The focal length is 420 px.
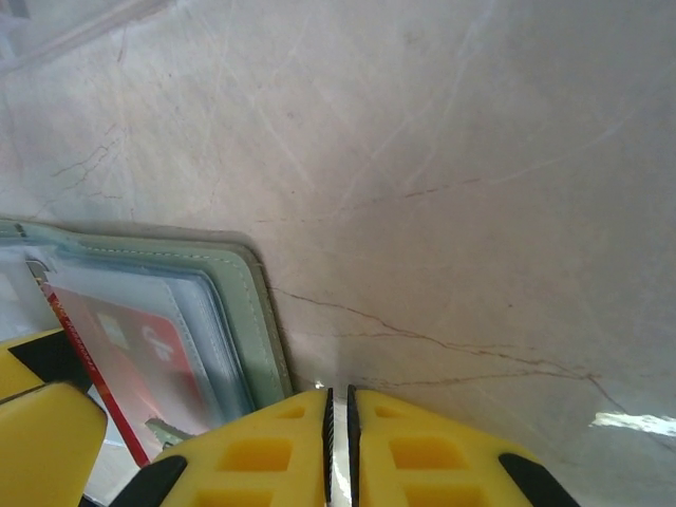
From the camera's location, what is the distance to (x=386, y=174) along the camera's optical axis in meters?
0.064

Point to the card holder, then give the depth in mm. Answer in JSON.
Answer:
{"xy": [248, 317], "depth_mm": 89}

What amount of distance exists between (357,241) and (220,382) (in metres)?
0.053

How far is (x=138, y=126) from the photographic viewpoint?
87 mm

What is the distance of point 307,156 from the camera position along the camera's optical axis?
0.069 m

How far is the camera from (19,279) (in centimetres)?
15.8

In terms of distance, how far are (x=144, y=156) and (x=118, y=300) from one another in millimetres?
39

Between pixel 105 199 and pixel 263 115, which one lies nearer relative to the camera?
pixel 263 115

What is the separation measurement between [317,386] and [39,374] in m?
0.098

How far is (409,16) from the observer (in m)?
0.052

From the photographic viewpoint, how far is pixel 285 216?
7.8cm

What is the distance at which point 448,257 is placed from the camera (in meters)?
0.065

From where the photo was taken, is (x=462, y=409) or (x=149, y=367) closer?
(x=462, y=409)

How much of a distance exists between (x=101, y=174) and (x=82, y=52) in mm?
29

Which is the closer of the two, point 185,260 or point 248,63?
point 248,63

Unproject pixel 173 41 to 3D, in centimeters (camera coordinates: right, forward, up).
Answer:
(-2.8, 7.2, 3.7)

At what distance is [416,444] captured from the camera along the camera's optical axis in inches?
2.79

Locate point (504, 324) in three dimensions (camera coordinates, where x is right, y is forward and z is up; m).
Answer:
(0.027, 0.066, -0.011)
